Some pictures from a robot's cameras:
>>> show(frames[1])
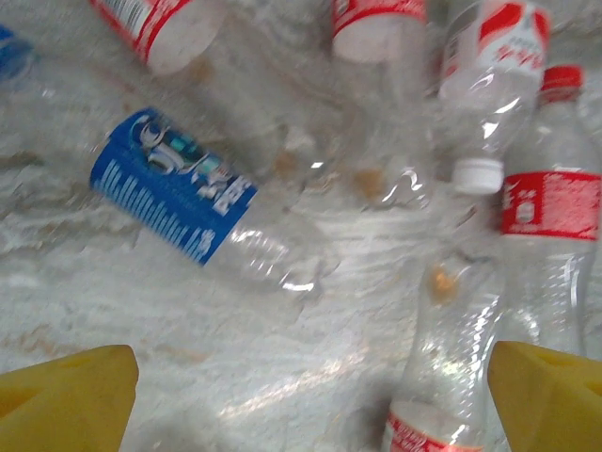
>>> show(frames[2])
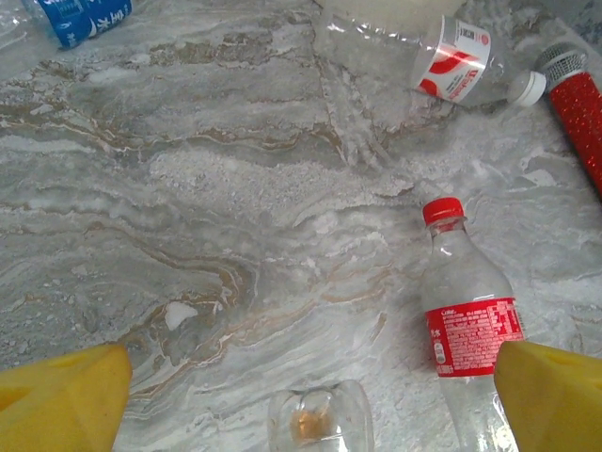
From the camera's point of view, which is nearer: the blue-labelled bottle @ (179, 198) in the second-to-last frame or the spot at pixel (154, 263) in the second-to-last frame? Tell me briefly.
Closer: the blue-labelled bottle @ (179, 198) in the second-to-last frame
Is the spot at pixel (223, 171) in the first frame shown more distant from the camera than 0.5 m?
nope
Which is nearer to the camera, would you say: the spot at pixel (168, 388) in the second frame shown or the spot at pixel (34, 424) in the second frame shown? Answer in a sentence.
I'd say the spot at pixel (34, 424) in the second frame shown.
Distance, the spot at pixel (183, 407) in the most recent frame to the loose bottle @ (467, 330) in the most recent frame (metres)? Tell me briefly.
Estimated: 0.192 m.
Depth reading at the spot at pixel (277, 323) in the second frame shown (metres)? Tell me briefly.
About 0.270 m.
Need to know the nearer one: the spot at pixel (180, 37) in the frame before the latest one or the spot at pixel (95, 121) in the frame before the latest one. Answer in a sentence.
That's the spot at pixel (180, 37) in the frame before the latest one.
